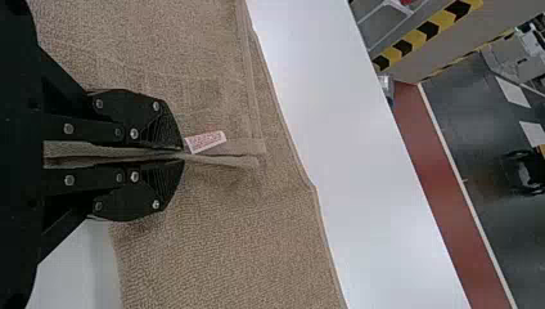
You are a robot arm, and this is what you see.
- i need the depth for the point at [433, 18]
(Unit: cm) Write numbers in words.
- One hundred eighty-three centimetres
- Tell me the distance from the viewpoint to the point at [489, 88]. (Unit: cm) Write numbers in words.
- Four hundred seventy-six centimetres
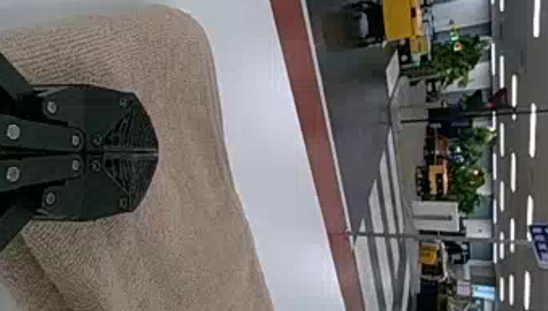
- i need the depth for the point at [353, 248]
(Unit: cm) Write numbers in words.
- Three hundred eighty-two centimetres
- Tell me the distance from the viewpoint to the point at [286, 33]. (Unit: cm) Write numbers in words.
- Two hundred sixty-two centimetres
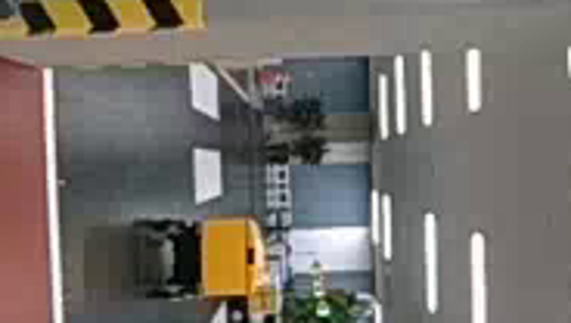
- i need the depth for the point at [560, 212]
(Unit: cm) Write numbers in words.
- Four hundred thirty-one centimetres
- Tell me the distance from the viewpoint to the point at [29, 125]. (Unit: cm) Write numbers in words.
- Two hundred eighty centimetres
